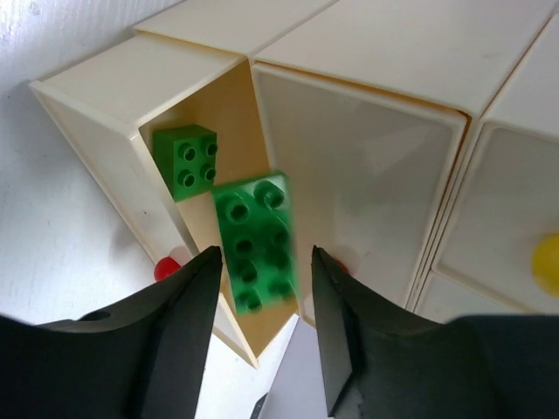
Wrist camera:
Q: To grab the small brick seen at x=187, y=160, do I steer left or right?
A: Left.
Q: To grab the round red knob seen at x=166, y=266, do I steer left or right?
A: Left.
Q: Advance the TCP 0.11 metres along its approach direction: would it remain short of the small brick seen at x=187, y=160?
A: Nope.
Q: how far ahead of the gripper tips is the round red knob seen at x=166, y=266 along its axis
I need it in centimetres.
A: 1.8 centimetres.
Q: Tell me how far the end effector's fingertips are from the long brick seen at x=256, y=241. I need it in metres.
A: 0.013 metres.
